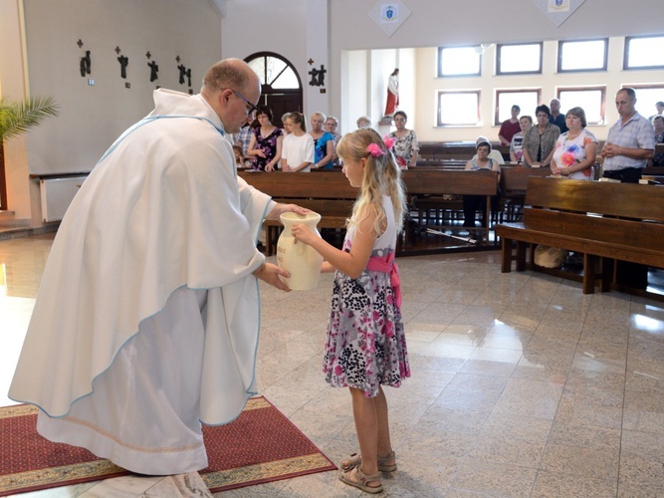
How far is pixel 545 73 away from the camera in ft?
55.0

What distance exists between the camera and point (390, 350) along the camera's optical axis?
8.69 feet

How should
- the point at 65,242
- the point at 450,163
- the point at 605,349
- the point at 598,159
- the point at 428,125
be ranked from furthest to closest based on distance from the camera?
the point at 428,125 → the point at 450,163 → the point at 598,159 → the point at 605,349 → the point at 65,242

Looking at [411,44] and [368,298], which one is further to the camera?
[411,44]

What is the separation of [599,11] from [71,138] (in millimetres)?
7570

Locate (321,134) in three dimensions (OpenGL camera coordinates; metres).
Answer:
(-0.13, 1.34, -8.48)

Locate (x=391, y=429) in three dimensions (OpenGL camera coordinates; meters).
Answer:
(0.26, -0.79, -3.16)

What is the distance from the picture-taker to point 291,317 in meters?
5.09

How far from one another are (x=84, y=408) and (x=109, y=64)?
9.31 m

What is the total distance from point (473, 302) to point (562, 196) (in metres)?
1.45

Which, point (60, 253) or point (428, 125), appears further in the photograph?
point (428, 125)

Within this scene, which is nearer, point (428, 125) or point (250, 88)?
point (250, 88)

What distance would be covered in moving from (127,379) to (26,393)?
1.19 feet

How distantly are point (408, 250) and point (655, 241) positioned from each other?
2948 mm

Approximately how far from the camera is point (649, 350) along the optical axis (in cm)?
430

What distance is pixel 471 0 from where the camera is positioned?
10.3 m

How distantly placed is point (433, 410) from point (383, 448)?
0.67 meters

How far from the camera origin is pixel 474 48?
16.9 m

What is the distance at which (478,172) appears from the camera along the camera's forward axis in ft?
26.8

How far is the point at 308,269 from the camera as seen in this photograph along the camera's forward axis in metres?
2.59

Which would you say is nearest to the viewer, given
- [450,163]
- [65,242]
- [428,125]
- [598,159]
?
[65,242]

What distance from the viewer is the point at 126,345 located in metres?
2.48

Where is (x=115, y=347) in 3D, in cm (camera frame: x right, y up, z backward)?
(-73, -33, -244)
